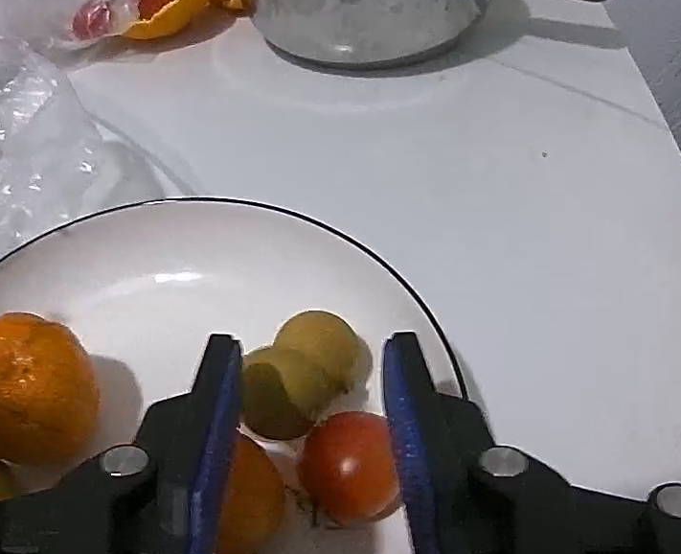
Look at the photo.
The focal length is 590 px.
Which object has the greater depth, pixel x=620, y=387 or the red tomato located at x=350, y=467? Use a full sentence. From the camera's viewpoint, the farther of pixel x=620, y=387 and the red tomato located at x=350, y=467 is pixel x=620, y=387.
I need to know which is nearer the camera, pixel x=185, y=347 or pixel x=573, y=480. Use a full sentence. Between pixel x=185, y=347 and pixel x=573, y=480, the one closer to the camera is pixel x=573, y=480.
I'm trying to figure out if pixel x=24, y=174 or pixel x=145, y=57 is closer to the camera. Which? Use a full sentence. When pixel x=24, y=174 and pixel x=145, y=57 are compared by distance to the camera, the closer is pixel x=24, y=174.
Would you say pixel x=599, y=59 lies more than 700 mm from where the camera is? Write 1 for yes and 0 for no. 0
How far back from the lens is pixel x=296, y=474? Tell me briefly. The camera sees pixel x=296, y=474 at a depth of 158 mm.
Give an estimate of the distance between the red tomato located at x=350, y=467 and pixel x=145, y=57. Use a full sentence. The real-world distance between the red tomato located at x=350, y=467 and pixel x=145, y=57 is approximately 308 mm.
